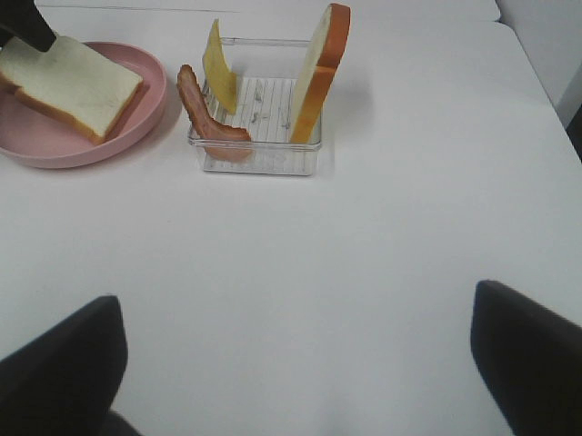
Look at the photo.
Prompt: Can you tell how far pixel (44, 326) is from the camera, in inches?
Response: 14.6 in

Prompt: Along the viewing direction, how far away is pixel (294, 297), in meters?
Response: 0.388 m

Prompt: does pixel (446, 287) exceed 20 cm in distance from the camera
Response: yes

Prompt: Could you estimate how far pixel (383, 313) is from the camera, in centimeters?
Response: 37.8 cm

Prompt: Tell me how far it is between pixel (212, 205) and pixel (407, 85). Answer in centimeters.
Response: 30.2 cm

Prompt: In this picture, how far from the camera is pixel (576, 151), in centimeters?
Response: 50.9 cm

